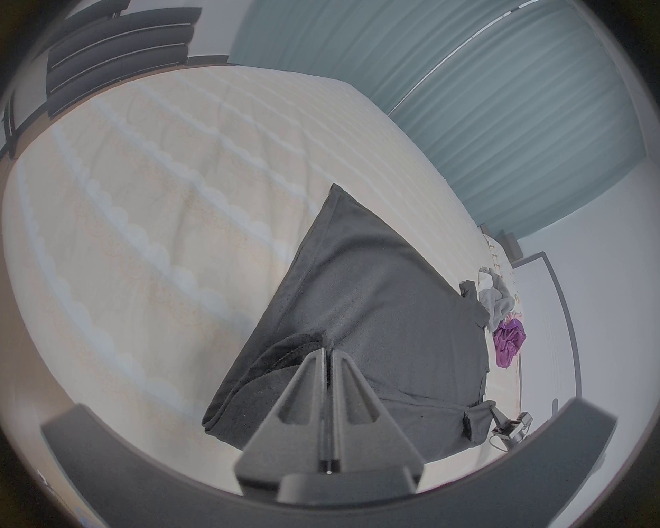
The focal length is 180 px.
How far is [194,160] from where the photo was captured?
0.481ft

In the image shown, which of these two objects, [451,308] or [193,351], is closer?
[193,351]

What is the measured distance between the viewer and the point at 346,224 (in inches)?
8.98

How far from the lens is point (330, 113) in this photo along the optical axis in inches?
15.26

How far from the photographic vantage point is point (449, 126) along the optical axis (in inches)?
38.26

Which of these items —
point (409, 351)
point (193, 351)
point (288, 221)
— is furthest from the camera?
point (409, 351)

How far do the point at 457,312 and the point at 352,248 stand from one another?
0.309 meters

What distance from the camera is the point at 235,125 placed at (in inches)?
7.78

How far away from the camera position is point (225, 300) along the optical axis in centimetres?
12.7

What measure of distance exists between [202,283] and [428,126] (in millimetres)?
1623

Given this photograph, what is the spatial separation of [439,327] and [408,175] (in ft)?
1.482

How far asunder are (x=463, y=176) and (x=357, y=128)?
131.8 centimetres

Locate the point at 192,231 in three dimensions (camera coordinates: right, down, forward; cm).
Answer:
(-11.5, -2.7, 12.7)

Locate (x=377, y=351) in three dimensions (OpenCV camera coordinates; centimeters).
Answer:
(5.4, 9.8, 18.6)

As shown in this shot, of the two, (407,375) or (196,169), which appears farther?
(407,375)

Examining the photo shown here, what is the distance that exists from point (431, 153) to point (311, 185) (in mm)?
1476

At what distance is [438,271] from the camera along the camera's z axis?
14.08 inches

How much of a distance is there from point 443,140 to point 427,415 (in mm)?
1627

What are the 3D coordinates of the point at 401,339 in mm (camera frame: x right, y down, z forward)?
(93, 98, 215)

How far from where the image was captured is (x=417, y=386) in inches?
7.83

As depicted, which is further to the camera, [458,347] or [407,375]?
[458,347]

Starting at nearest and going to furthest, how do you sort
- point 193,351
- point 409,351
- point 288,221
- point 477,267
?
point 193,351 < point 288,221 < point 409,351 < point 477,267

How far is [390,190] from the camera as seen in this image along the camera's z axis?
371mm
